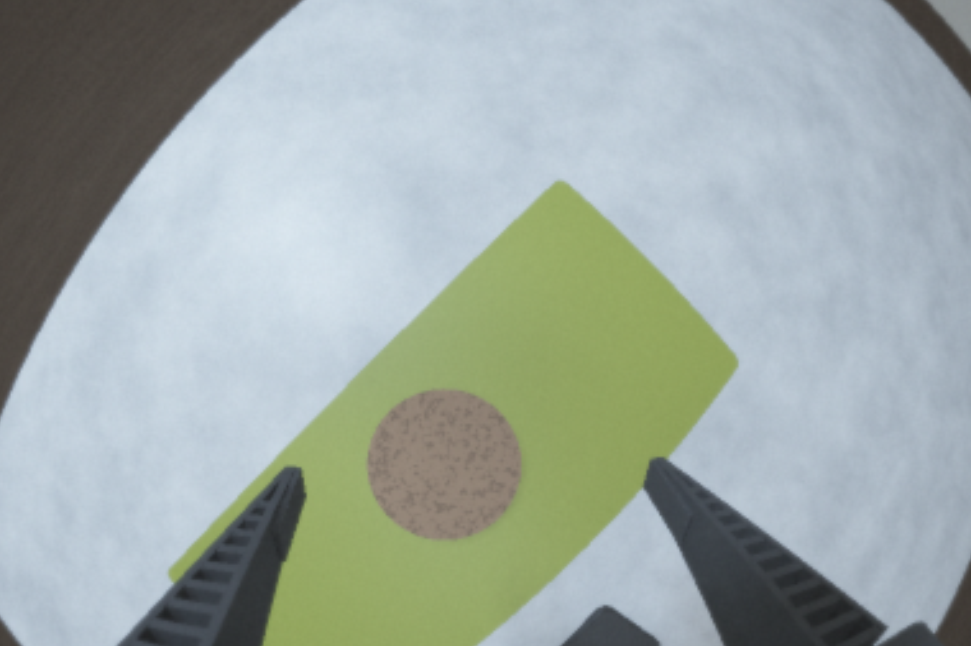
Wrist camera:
Given the coaster at column 443, row 463 and point column 384, row 568, the closer one to the gripper is the coaster at column 443, row 463.
The displacement from the fingertips to point column 793, row 274 in the end-effector frame is 30 centimeters to the right, 3 centimeters up and 21 centimeters forward.
To bring the fingertips to point column 141, row 297, the gripper must move 25 centimeters to the left, 0 centimeters up and 23 centimeters forward.
